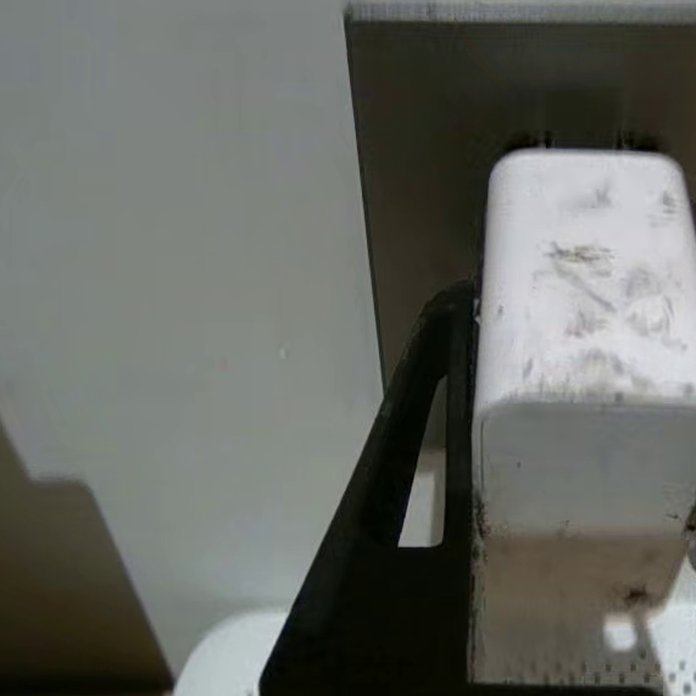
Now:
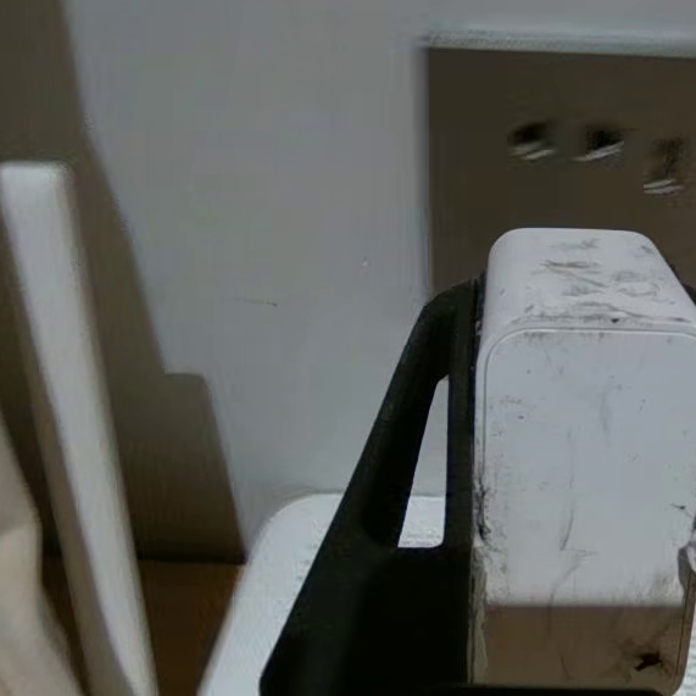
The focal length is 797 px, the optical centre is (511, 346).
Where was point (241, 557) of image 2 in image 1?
[168, 681]
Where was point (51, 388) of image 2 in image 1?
out of view
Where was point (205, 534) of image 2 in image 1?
[113, 662]
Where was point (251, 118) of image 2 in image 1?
[99, 135]
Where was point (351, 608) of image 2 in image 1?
on the gripper
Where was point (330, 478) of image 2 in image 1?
[270, 591]
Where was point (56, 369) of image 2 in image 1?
out of view
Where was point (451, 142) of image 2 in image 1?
[408, 164]
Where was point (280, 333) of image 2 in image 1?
[182, 425]
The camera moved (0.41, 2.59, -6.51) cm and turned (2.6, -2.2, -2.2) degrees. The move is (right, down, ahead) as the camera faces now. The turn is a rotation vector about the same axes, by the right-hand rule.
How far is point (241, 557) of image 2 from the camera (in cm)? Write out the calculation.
Same point in image 1: (168, 681)
Lens distortion: small
Corrected for the turn = (168, 681) rotated by (-2.6, 2.2, 2.2) degrees = (184, 706)
Shift in y = 706 - 557 = 149 px
Pixels from centre = 706 - 346 = 360 px
Depth = (focal length * move down - pixels from centre * move ahead) / shift = (797 * 2.59 - 360 * (-6.51)) / 149 = (2064.23 - (-2343.6)) / 149 = 4407.83 / 149 = 29.6 cm
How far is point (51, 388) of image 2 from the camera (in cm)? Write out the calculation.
Same point in image 1: out of view, so can't triangulate
Estimated depth ~ 16.8 cm
